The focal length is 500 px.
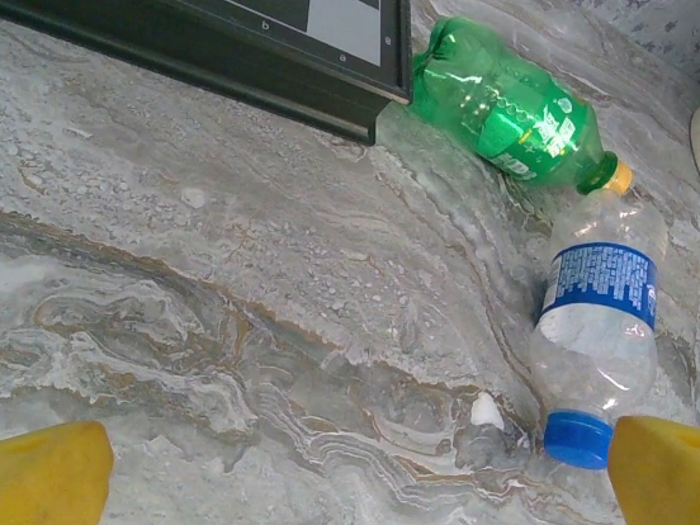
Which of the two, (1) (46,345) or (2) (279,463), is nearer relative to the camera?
(1) (46,345)

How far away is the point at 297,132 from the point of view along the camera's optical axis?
0.264m

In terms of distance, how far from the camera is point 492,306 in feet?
0.935

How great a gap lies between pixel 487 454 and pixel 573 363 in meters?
0.062

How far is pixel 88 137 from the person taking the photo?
0.211 metres

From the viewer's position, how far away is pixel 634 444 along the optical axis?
85 millimetres

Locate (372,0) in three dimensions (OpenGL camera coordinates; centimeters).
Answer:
(1.2, 14.2, -26.8)

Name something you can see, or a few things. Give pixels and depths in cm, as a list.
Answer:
- black-framed checkerboard [268, 6]: 23.0 cm

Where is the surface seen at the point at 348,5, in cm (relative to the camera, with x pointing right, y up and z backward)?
(-0.1, 13.4, -25.7)

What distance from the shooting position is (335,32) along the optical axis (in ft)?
0.806

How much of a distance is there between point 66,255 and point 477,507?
0.692 feet

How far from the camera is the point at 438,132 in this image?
31.7 cm

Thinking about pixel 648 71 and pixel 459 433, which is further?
pixel 648 71

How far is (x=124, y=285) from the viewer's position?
7.73 inches

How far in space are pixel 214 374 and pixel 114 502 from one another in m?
0.055

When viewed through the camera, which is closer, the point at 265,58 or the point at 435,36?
the point at 265,58

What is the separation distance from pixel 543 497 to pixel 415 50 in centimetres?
28.4

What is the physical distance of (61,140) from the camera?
20.5 centimetres
